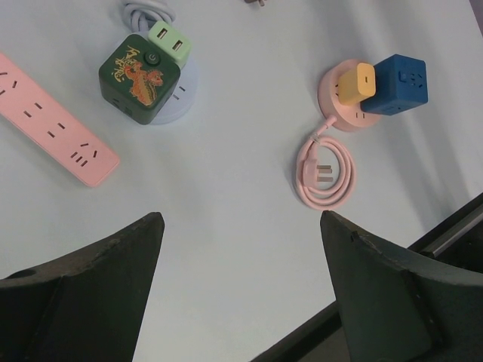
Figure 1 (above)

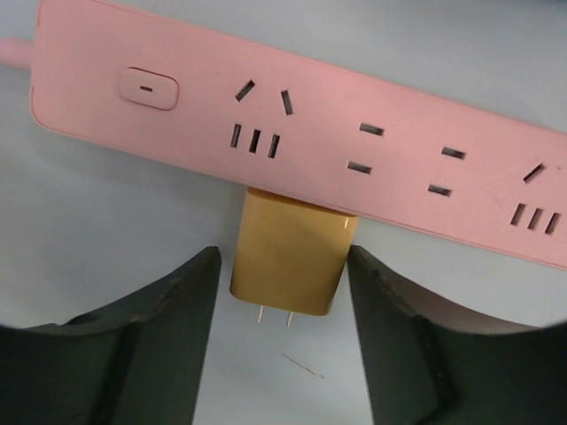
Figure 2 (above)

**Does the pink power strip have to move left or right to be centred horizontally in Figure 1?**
right

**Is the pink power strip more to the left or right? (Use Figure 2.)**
right

